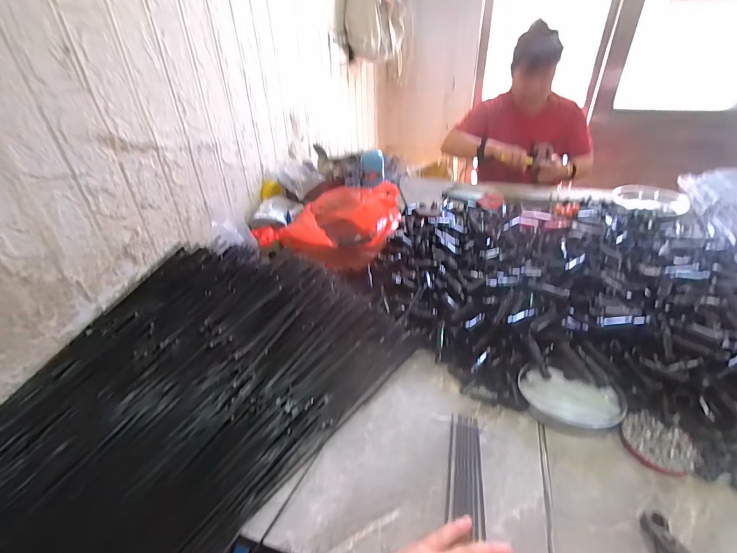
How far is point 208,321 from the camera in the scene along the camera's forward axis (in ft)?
1.821

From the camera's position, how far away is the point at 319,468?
0.445 m

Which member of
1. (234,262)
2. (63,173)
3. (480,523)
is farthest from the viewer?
(234,262)

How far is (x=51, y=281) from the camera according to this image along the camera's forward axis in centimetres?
50.7

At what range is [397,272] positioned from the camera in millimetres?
720

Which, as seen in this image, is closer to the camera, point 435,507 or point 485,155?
point 435,507

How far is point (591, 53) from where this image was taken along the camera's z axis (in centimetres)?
160.5

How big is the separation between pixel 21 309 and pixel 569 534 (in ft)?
2.355

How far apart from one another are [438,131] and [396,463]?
168.7 centimetres

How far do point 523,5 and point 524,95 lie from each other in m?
0.789

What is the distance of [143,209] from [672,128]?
216.5 cm

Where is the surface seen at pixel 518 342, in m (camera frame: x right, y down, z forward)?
(0.234, 0.103, 0.563)

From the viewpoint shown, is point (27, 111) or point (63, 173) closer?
point (27, 111)

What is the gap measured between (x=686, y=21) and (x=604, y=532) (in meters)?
1.984

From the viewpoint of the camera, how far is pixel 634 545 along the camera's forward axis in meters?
0.374

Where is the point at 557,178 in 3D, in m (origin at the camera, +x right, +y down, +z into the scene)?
(0.681, -0.352, 1.298)

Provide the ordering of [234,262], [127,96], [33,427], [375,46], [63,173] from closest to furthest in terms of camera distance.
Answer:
[33,427]
[63,173]
[127,96]
[234,262]
[375,46]

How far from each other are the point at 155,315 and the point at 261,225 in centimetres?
35.3

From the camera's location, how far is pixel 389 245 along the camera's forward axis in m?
0.793

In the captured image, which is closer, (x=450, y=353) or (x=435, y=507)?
(x=435, y=507)

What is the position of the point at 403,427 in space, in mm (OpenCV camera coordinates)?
(48, 208, 498)

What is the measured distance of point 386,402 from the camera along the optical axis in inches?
20.92

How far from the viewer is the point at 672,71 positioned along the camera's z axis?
5.149 ft
